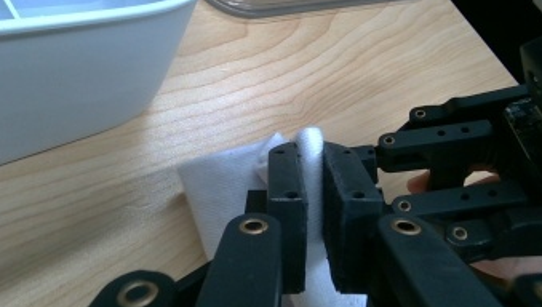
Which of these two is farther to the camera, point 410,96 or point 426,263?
point 410,96

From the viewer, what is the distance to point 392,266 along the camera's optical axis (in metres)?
0.06

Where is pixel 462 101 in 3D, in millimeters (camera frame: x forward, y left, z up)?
(210, -118, 32)

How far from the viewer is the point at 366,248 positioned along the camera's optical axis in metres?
0.08

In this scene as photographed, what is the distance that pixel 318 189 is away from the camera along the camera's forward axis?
11.1 centimetres

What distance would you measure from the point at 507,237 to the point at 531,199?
0.03m

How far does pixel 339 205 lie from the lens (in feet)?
0.27

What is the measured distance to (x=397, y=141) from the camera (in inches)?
8.16

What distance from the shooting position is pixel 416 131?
0.683ft

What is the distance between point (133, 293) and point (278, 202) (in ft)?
0.12

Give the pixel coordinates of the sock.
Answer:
(216, 189)

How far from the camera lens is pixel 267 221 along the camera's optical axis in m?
0.07

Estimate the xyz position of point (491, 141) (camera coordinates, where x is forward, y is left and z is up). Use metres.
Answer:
(0.193, -0.124, 0.007)

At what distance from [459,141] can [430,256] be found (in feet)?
0.52

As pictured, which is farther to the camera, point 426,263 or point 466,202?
point 466,202

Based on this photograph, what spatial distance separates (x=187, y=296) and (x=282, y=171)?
41 millimetres

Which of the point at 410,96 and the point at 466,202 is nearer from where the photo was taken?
the point at 466,202

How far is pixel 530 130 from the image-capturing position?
0.17 metres
